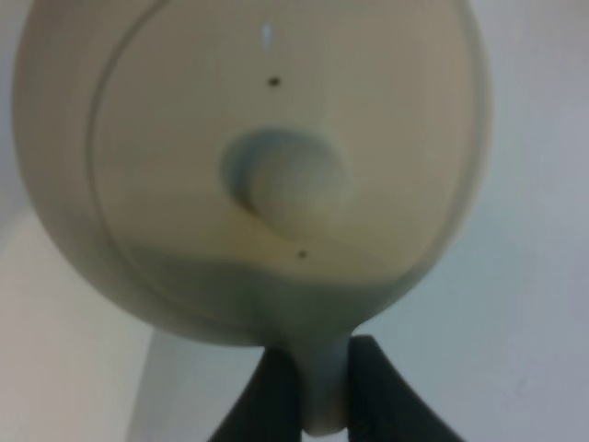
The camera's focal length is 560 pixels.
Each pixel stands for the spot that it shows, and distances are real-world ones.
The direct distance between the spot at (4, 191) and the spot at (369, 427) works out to 163mm.
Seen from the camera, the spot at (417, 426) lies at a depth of 81mm.
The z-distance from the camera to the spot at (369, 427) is 89mm.
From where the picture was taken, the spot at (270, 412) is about 87mm away.
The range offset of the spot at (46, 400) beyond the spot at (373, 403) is 182mm.
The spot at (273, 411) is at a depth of 88mm.
